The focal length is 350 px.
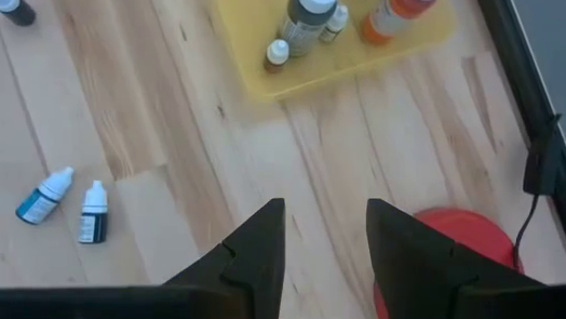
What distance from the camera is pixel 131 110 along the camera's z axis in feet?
0.983

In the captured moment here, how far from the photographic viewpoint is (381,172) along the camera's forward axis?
334 millimetres

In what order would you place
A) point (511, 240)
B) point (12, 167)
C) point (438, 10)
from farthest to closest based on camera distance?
1. point (438, 10)
2. point (511, 240)
3. point (12, 167)

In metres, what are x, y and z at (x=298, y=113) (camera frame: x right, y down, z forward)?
(0.015, -0.043, 0.324)

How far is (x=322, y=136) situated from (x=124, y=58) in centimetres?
18.7

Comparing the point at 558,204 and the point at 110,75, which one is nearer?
the point at 110,75

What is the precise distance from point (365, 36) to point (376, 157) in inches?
4.66

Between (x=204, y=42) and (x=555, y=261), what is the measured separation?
1.365 ft

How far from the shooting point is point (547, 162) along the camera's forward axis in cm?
32.6

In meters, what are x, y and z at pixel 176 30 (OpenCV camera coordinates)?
(-0.095, -0.115, 0.311)

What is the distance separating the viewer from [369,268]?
0.325 meters

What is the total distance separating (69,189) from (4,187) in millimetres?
47

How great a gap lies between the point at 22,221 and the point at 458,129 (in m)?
0.400

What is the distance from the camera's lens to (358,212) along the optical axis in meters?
0.327

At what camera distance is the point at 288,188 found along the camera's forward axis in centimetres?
31.7

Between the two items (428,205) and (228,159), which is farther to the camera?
(428,205)

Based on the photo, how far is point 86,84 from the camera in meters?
0.295

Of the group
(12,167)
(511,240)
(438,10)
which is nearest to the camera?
(12,167)

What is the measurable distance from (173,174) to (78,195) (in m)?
0.076

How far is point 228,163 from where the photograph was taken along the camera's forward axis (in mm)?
310

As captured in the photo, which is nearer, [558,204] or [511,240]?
[511,240]

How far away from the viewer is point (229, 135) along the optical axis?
1.023 ft

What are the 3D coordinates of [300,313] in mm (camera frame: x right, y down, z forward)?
(16, 135, 311)
